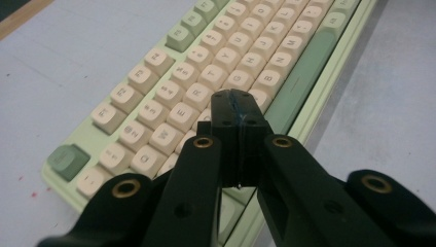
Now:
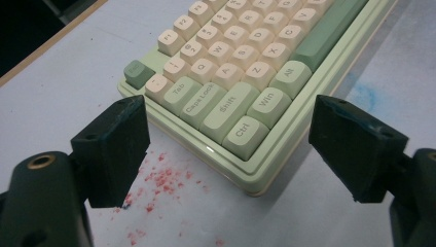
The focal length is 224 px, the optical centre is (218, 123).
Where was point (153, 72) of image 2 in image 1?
[88, 157]
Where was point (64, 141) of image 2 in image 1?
out of view
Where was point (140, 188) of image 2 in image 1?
out of view
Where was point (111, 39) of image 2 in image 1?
[36, 79]
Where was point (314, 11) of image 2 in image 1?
[265, 95]
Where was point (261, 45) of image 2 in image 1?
hidden
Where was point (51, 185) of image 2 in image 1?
on the gripper
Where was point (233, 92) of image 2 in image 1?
hidden
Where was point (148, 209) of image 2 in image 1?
out of view
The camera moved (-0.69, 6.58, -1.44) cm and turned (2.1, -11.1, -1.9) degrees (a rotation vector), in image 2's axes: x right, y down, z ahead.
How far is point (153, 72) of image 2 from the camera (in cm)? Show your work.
In image 1: (88, 157)
Lens distortion: small
With the camera's turn undone = (88, 157) rotated by (-2.1, 11.1, 1.9) degrees = (139, 159)
Parallax in y = 159 - 72 = 87 px
Pixels from centre = 159 - 123 = 36 px
Depth = (focal length * move down - pixels from centre * move ahead) / parallax = (224 * 6.58 - 36 * (-1.44)) / 87 = (1473.92 - (-51.84)) / 87 = 1525.76 / 87 = 17.5 cm
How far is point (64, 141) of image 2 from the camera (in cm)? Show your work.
In image 1: out of view, so can't triangulate
Estimated depth ~ 21.0 cm
